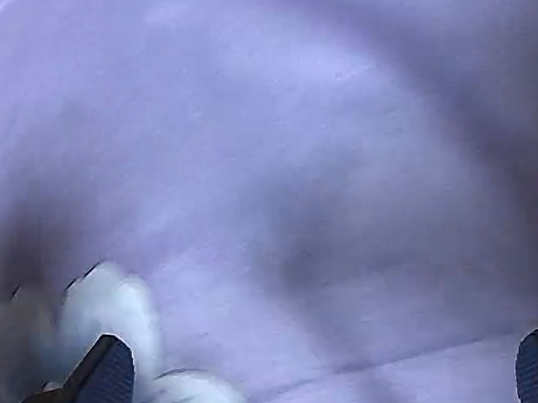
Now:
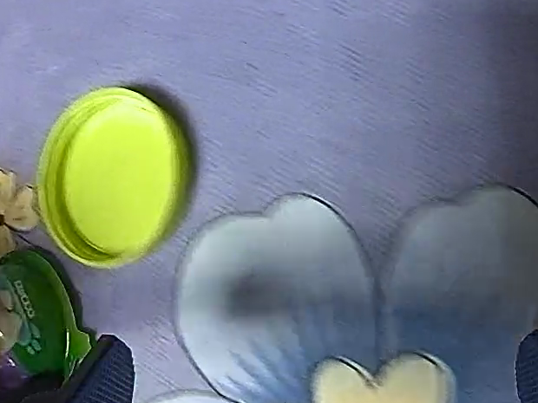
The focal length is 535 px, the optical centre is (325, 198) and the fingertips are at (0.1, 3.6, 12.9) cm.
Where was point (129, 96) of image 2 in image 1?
out of view
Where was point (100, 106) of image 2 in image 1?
out of view
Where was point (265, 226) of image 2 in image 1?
[12, 306]
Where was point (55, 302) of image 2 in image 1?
out of view
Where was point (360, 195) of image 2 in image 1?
[48, 279]
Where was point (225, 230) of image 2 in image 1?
out of view
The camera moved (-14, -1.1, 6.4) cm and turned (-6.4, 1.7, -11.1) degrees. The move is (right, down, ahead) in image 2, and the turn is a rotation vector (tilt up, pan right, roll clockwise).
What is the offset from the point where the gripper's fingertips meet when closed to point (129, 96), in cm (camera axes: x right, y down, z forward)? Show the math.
Same point in image 1: out of view, so can't triangulate
Depth ≈ 15.7 cm
Right of the camera ≈ -6.1 cm
Down from the camera ≈ -3.2 cm
Offset = (right, down, depth) - fingertips = (-6.1, -3.2, 15.7) - (0.1, 3.6, 12.9) = (-6.2, -6.8, 2.8) cm
Would closing now pinch that exact spot? no
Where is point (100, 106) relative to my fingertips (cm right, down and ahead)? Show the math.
Same point in image 1: out of view, so can't triangulate
Depth ≈ 16.3 cm
Right of the camera ≈ -7.4 cm
Down from the camera ≈ -3.0 cm
Offset = (right, down, depth) - fingertips = (-7.4, -3.0, 16.3) - (0.1, 3.6, 12.9) = (-7.5, -6.6, 3.4) cm
Would closing now pinch that exact spot? no
